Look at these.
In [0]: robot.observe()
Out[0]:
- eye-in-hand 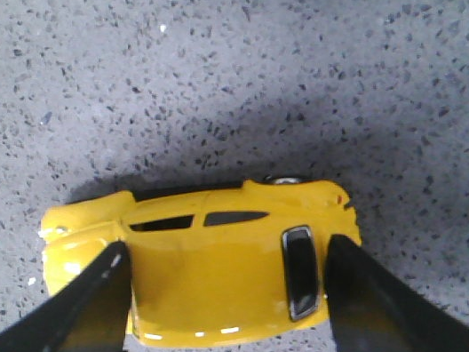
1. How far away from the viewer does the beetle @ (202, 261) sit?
It's about 12.0 cm away.
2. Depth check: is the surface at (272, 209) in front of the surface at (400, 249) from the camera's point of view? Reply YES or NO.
YES
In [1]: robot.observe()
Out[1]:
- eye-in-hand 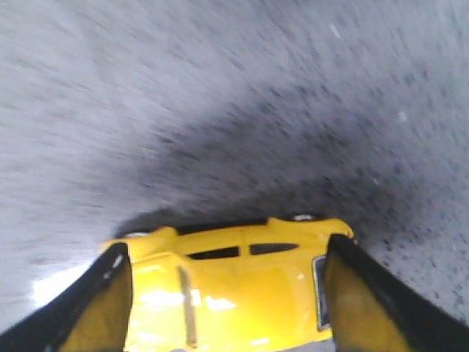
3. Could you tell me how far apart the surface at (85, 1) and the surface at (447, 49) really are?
Roughly 15.3 cm in a straight line.
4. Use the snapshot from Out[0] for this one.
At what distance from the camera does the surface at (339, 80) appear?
About 14.5 cm.
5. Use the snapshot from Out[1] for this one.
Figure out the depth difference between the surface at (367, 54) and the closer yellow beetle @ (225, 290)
Depth difference is 3.3 cm.
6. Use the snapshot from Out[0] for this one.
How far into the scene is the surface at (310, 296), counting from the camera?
12.4 cm from the camera.
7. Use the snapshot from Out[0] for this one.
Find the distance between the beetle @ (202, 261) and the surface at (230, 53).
Looks like 7.0 cm.
